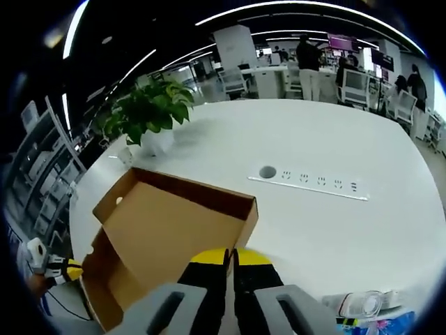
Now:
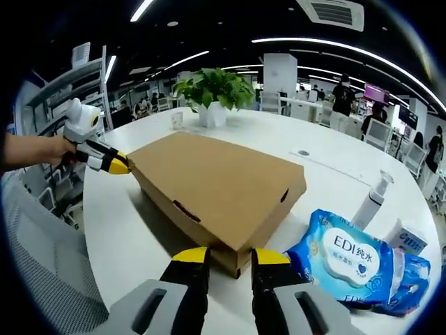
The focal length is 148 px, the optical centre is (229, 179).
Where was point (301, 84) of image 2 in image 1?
[260, 50]
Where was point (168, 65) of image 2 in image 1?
[121, 78]
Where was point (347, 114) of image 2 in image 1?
[316, 69]
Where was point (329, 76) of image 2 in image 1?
[287, 35]
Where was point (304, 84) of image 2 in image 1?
[263, 49]
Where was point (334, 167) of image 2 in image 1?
[313, 184]
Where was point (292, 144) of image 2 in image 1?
[252, 157]
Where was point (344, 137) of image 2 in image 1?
[319, 106]
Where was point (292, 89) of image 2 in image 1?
[252, 58]
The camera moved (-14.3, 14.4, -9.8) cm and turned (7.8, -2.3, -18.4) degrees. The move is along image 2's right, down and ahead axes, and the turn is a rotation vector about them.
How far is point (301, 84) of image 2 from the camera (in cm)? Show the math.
Match in image 1: (260, 50)
Lens distortion: too large to triangulate
Depth: about 463.7 cm
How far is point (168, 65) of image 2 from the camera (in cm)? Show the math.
Match in image 1: (121, 78)
Lens distortion: too large to triangulate
Depth: about 443.9 cm
